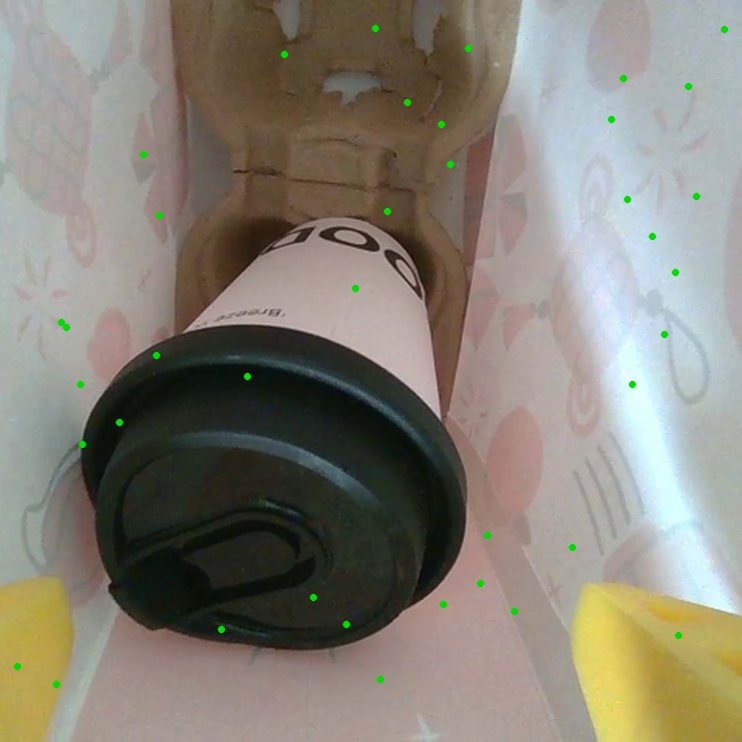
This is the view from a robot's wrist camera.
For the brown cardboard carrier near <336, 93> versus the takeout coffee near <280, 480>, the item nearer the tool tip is the takeout coffee.
